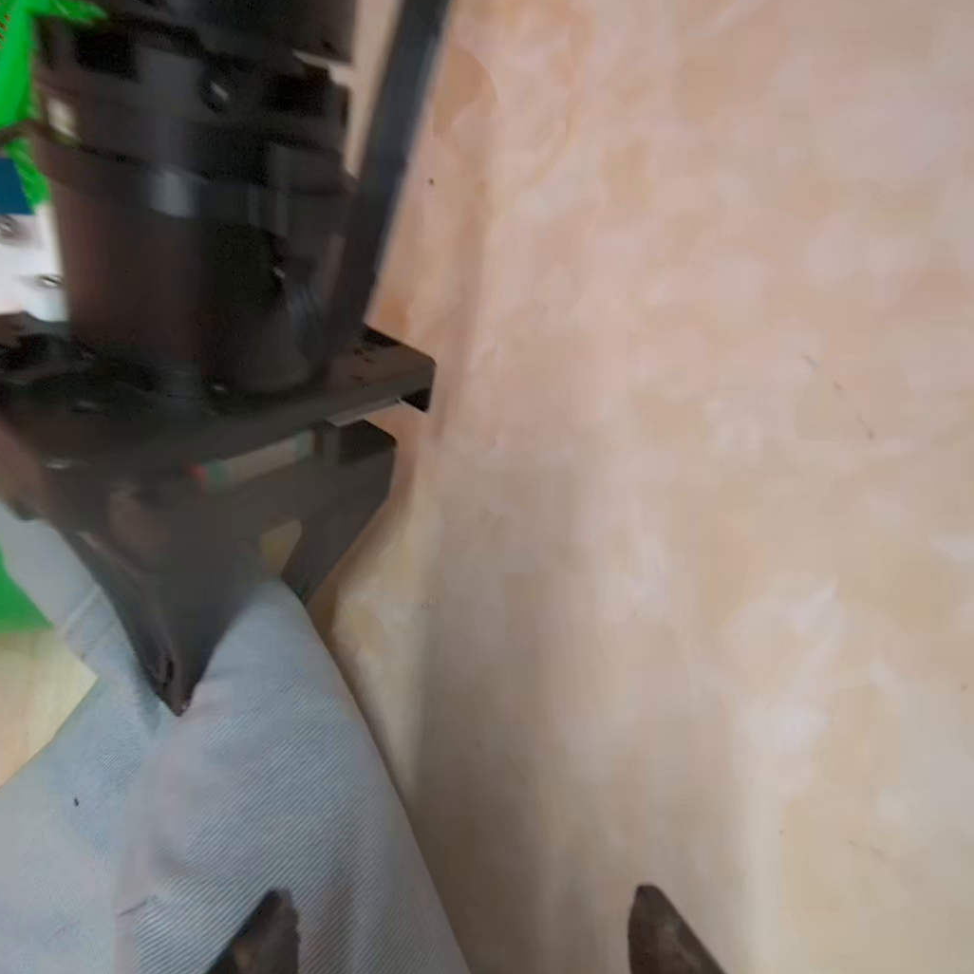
the denim at (154, 884) along-axis offset from the fingertips (centimeters) = 3
the denim at (154, 884) side relative to gripper (left/right) = left
